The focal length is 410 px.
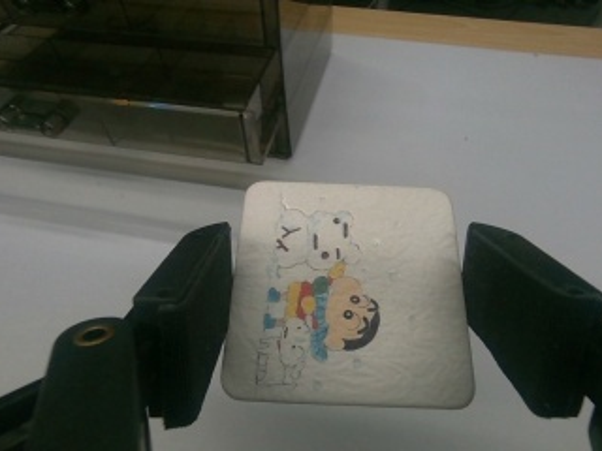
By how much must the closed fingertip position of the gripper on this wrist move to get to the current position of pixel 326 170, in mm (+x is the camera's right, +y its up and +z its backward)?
(6, 40, -134)

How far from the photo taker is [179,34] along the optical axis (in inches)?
8.08

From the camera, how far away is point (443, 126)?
0.888ft

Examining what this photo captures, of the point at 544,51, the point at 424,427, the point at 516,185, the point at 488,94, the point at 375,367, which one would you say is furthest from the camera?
the point at 544,51

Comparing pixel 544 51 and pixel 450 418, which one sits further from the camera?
pixel 544 51

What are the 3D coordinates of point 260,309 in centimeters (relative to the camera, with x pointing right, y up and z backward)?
(-0.9, -1.8, -8.7)

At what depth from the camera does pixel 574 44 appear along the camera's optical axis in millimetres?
364

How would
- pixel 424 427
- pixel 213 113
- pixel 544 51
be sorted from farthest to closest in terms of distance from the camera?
1. pixel 544 51
2. pixel 213 113
3. pixel 424 427

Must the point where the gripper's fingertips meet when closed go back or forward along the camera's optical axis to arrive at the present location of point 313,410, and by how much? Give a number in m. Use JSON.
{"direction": "forward", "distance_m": 0.046}

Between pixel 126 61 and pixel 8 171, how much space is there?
4.18 inches

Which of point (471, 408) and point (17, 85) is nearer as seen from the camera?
point (471, 408)

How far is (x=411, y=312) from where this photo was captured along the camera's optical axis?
0.09m

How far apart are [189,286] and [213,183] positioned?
18.1 centimetres

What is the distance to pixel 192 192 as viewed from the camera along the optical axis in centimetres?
23.9

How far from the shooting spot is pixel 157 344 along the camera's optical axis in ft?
0.21

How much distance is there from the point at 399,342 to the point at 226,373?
36 millimetres

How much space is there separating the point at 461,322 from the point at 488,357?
0.335ft

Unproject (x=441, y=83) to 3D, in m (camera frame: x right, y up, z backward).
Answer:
(0.104, 0.106, -0.303)

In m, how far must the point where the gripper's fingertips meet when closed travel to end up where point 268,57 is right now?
0.13

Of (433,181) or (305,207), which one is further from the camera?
(433,181)

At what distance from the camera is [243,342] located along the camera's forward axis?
0.08m

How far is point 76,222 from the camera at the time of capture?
0.23 m

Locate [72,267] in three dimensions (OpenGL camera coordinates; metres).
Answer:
(-0.115, -0.021, -0.206)

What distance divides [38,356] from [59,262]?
51mm

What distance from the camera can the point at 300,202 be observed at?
9.7cm

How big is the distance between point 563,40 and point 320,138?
0.27 meters

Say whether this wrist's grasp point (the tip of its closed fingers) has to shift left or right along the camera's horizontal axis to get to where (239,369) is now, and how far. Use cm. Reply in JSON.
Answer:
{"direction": "left", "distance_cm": 2.2}
